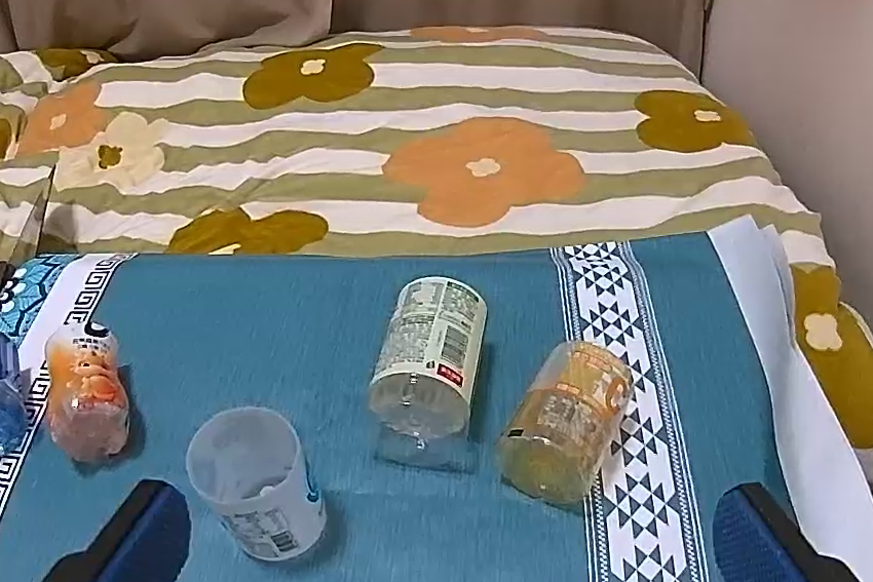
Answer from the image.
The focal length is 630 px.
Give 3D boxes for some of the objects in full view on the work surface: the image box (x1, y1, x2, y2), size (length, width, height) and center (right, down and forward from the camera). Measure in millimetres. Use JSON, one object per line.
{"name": "clear plastic cup", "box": [186, 406, 326, 562], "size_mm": [66, 61, 74], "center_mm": [-96, 111, 322]}
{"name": "orange plastic bottle", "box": [46, 321, 130, 463], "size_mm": [83, 57, 58], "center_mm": [-238, 71, 384]}

